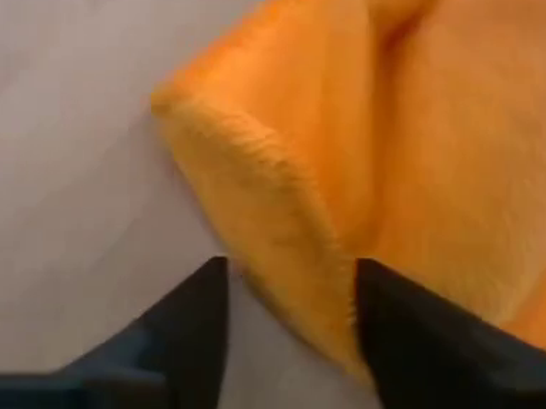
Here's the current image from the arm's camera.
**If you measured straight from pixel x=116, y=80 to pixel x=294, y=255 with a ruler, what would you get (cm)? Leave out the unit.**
6.3

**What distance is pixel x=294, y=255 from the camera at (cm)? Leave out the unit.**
10.2

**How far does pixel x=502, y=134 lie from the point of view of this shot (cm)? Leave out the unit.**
10.6

